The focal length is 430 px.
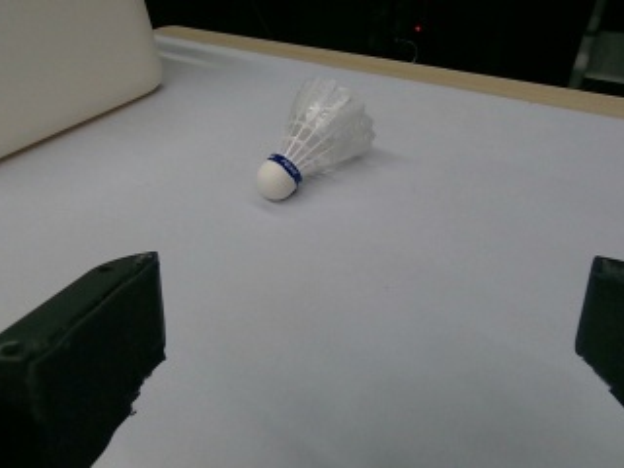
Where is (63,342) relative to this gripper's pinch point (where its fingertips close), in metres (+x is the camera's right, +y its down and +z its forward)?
(-0.044, 0.007, -0.058)

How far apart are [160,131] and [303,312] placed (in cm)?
23.5

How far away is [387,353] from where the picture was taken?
0.594ft

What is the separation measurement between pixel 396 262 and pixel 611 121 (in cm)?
22.3

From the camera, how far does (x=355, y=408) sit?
0.164m

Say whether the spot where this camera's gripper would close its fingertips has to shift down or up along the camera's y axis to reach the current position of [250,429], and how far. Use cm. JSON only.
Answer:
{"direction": "down", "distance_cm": 6.9}

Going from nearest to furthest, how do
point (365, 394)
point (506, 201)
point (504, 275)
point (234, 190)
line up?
point (365, 394)
point (504, 275)
point (506, 201)
point (234, 190)

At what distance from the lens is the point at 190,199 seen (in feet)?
0.930

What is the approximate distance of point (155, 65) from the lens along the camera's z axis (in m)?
0.407

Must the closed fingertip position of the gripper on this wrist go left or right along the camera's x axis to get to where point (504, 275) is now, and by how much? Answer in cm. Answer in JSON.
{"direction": "right", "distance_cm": 8.2}

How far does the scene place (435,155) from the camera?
0.976 feet

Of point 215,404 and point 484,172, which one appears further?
point 484,172

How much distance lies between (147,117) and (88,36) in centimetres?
7.6

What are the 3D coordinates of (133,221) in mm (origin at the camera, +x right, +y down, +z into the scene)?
(-113, -8, 272)

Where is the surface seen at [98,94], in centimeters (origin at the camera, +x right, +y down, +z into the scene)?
(-18.6, -12.2, 37.5)

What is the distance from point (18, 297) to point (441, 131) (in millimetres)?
293

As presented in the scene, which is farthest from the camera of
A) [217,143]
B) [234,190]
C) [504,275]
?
[217,143]

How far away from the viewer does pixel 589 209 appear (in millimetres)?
236

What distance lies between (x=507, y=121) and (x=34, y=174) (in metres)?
0.366

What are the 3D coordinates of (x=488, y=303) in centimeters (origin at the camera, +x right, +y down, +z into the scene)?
(8.2, 3.2, 19.5)

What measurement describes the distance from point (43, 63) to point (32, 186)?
0.099 meters

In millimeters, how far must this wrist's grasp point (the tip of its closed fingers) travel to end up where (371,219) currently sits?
141

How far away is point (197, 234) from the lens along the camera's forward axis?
0.256 metres

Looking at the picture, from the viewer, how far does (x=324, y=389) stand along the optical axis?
172 mm

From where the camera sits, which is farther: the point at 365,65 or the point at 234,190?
the point at 365,65

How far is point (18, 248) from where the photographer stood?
0.261 metres

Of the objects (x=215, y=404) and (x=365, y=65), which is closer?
(x=215, y=404)
